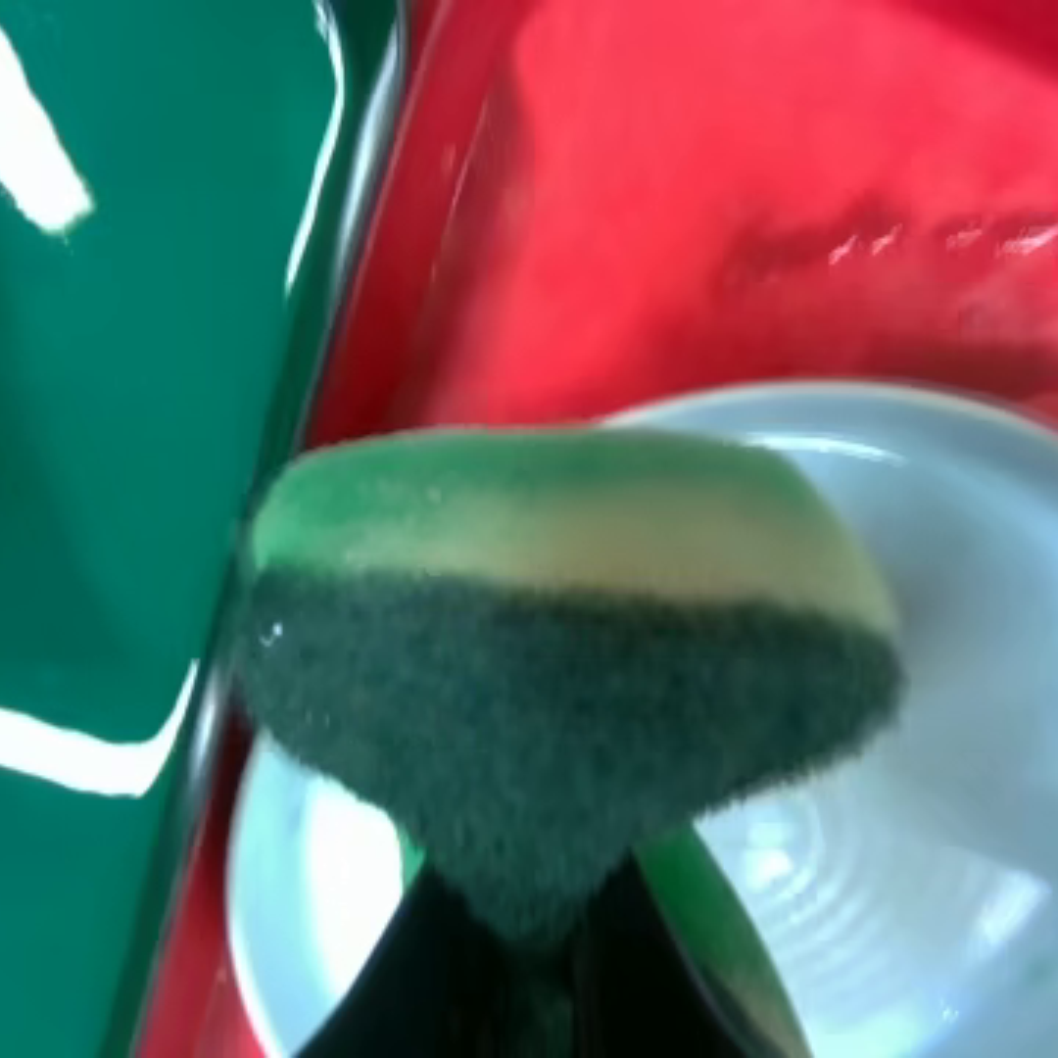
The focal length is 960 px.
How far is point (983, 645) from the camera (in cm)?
17.4
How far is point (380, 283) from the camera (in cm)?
14.8
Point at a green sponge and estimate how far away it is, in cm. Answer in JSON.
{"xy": [571, 636], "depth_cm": 7.1}
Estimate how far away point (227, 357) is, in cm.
15.0
